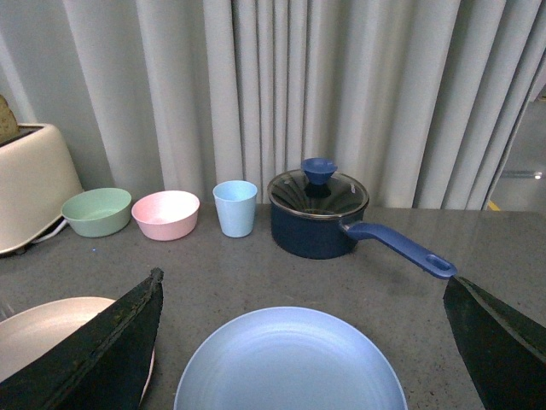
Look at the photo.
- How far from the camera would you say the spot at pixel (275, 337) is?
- I'd estimate 0.410 meters.
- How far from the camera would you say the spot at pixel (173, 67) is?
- I'd estimate 0.574 meters.
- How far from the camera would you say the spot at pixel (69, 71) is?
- I'd estimate 0.605 meters.
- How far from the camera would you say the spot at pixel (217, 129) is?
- I'd estimate 0.630 meters.
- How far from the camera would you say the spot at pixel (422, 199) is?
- I'd estimate 0.716 meters.
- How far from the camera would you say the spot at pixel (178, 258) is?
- I'd estimate 0.557 meters.
